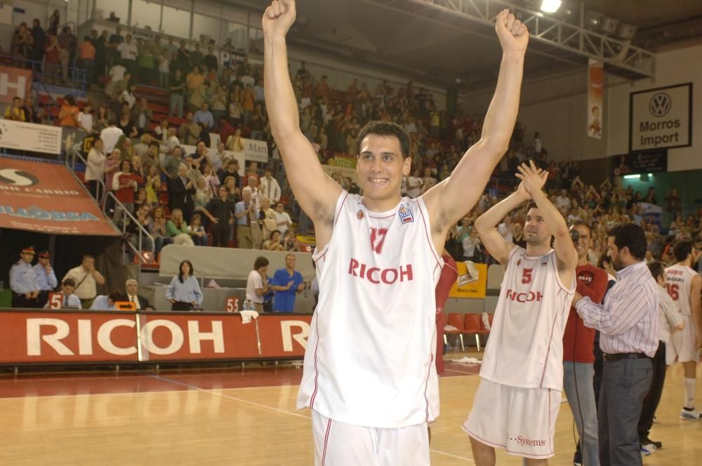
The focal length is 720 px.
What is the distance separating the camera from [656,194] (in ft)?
99.4

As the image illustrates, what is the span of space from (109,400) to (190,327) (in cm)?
307

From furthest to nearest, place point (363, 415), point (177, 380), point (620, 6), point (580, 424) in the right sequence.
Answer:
point (620, 6)
point (177, 380)
point (580, 424)
point (363, 415)

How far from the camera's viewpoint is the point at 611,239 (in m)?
5.68

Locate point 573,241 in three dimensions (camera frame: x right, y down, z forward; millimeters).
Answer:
(1863, 68, 6066)

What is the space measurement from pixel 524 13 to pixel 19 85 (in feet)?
49.5

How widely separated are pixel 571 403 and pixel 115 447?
399 centimetres

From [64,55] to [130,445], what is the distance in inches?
615

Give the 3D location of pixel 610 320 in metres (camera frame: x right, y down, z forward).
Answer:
(1.91, 0.64, 5.32)

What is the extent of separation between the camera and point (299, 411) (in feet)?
28.7

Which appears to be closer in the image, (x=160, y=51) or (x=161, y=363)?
(x=161, y=363)

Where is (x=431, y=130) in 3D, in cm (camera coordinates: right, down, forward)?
(318, -404, 2862)

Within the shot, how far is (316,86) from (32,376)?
1732cm

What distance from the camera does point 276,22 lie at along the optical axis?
304 cm

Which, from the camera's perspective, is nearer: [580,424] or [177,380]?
[580,424]

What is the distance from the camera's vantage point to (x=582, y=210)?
24.9 metres

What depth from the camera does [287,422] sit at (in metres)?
8.05

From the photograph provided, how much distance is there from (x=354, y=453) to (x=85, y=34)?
907 inches

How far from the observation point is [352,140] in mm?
23953

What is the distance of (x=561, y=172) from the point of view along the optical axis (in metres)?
29.5

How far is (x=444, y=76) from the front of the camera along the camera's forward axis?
107ft

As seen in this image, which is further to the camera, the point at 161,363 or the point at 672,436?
the point at 161,363

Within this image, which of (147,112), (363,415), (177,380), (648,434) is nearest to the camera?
(363,415)
